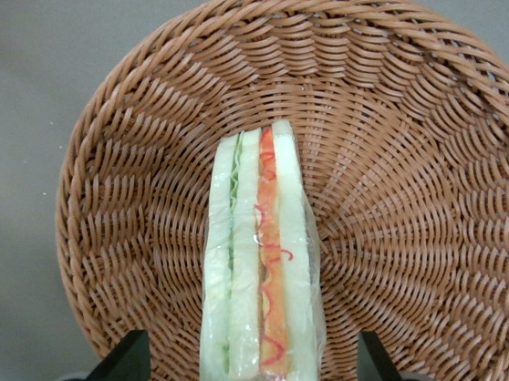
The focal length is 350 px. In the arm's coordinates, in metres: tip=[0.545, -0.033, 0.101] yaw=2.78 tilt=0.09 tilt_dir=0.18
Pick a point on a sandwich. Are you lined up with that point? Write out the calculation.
Sandwich: pixel (261, 272)
Spot straight below the gripper: (256, 336)
Gap right in the picture ≈ 0.003 m
Gap up in the picture ≈ 0.030 m
Picture right, in the arm's axes = (cos(yaw), sin(yaw)) = (cos(2.78), sin(2.78)) = (-0.935, 0.354)
Picture up, in the arm's axes = (-sin(yaw), cos(yaw)) = (-0.354, -0.935)
Move = gap right · picture right + gap up · picture up = 0.003 · (-0.935, 0.354) + 0.030 · (-0.354, -0.935) = (-0.013, -0.027) m
Target = tip + move = (0.545, -0.033) + (-0.013, -0.027) = (0.532, -0.060) m
Length of the move = √((-0.013)² + (-0.027)²) = 0.030 m
Lined up (within 0.02 m)? 0.030 ≥ 0.02, so no
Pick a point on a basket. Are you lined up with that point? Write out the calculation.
Basket: pixel (425, 182)
Spot straight below the gripper: (256, 336)
Gap right in the picture ≈ 0.099 m
Gap up in the picture ≈ 0.062 m
Picture right, in the arm's axes = (cos(yaw), sin(yaw)) = (cos(2.78), sin(2.78)) = (-0.935, 0.354)
Picture up, in the arm's axes = (-sin(yaw), cos(yaw)) = (-0.354, -0.935)
Move = gap right · picture right + gap up · picture up = 0.099 · (-0.935, 0.354) + 0.062 · (-0.354, -0.935) = (-0.115, -0.023) m
Target = tip + move = (0.545, -0.033) + (-0.115, -0.023) = (0.430, -0.056) m
Length of the move = √((-0.115)² + (-0.023)²) = 0.117 m
Lined up (within 0.02 m)? 0.117 ≥ 0.02, so no
